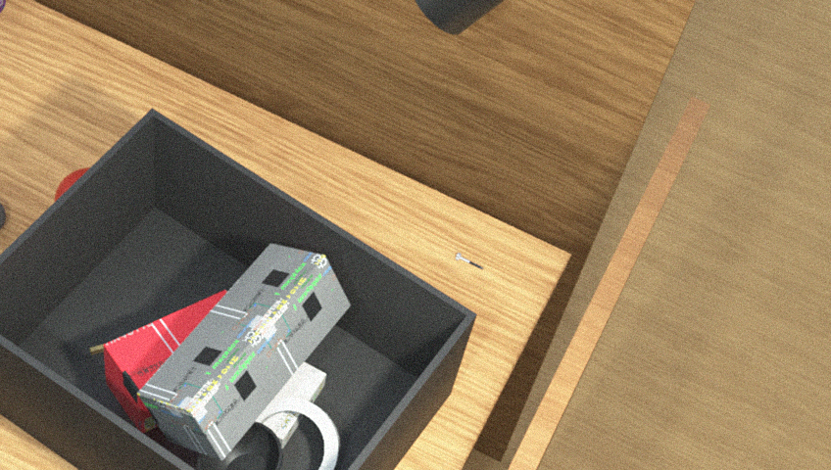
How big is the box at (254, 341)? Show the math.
Real span ≈ 22.7 cm
Edge pixels: (167, 440), (327, 260)
Span in pixels = √((327 − 167)² + (440 − 260)²) = 241 px
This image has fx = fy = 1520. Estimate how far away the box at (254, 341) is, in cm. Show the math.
Depth = focal length × real span ÷ span in pixels = 1520 × 22.7 ÷ 241 = 143.2 cm
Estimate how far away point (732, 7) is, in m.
3.126
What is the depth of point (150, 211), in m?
1.695
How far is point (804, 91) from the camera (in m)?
3.025
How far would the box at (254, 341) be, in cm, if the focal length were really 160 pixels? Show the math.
Depth = focal length × real span ÷ span in pixels = 160 × 22.7 ÷ 241 = 15.1 cm
